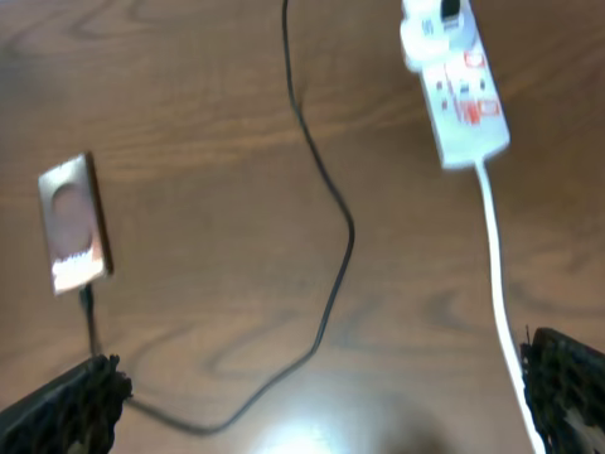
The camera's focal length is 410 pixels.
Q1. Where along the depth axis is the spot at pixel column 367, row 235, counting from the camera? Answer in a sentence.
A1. The camera is 41 cm from the spot at pixel column 367, row 235.

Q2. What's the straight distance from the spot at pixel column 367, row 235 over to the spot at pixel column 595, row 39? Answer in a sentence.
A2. It comes to 30 cm.

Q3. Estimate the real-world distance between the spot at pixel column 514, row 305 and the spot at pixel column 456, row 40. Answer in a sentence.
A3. They're about 25 cm apart.

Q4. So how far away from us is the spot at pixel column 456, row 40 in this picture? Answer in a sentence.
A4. That's 38 cm.

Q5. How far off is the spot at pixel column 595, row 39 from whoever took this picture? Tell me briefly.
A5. Close to 40 cm.

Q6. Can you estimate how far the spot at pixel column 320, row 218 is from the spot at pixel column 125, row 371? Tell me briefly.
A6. ~27 cm

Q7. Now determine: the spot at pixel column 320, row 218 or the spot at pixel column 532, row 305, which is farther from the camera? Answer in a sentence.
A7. The farther one is the spot at pixel column 320, row 218.

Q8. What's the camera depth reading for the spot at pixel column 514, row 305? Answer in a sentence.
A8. It's about 37 cm away.

